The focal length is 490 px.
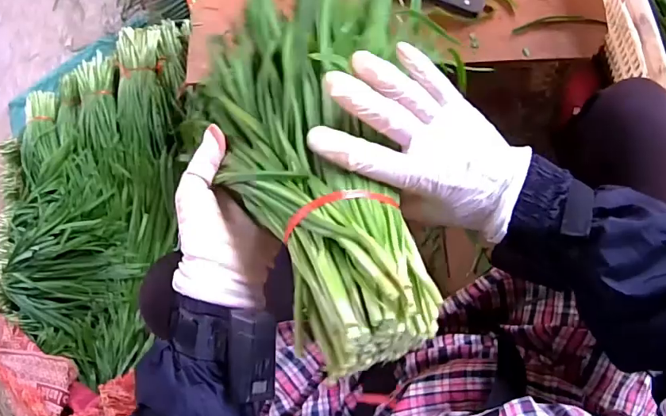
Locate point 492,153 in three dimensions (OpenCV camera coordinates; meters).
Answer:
(0.112, -0.035, 0.327)

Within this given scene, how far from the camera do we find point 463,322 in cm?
53.4

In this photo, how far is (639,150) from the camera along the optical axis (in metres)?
0.373

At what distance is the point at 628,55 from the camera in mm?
579

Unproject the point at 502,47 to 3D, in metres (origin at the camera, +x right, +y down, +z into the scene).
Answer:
(0.213, -0.192, 0.557)

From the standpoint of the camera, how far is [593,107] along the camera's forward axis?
422mm

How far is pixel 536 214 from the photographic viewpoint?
31.6 centimetres

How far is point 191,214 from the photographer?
1.188 feet

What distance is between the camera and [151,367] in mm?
343

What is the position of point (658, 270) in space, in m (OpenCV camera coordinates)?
(0.223, 0.052, 0.280)

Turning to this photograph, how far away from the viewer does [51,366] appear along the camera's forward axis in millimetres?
822

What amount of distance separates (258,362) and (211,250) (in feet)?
0.296

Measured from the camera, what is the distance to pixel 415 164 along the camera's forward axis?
1.014 feet
